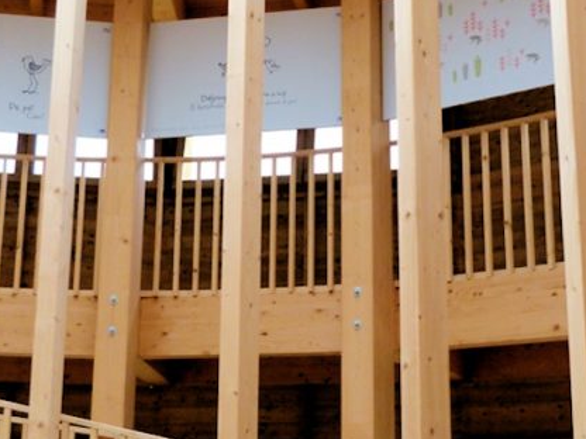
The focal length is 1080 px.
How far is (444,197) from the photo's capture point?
4.02 meters

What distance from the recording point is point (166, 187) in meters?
10.9

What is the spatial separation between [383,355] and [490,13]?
2.57 metres

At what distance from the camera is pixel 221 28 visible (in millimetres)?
8278

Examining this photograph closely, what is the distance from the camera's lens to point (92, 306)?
7754 millimetres

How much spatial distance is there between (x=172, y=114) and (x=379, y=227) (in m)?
1.96

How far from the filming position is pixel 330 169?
26.0 ft

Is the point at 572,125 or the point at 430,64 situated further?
the point at 430,64

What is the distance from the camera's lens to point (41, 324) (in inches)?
202

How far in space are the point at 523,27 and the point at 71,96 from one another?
356cm

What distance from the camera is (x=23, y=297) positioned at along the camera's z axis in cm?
774

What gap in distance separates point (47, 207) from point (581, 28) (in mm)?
2919

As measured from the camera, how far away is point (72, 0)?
18.0 ft

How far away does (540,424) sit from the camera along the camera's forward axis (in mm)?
9423

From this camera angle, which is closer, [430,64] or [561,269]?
[430,64]

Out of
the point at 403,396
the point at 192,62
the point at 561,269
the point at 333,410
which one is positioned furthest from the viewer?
the point at 333,410

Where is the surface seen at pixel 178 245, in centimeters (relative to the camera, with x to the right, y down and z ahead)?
(-88, 20, 826)

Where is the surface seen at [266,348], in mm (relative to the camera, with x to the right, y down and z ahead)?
(-182, 904, 7524)

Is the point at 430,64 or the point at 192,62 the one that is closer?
the point at 430,64

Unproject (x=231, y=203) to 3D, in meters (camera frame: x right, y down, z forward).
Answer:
(-0.26, -0.07, 4.66)

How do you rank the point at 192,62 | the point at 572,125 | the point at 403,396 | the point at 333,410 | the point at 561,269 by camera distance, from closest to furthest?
the point at 572,125 → the point at 403,396 → the point at 561,269 → the point at 192,62 → the point at 333,410

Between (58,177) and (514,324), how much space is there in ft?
10.6

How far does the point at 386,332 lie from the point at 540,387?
8.87 ft
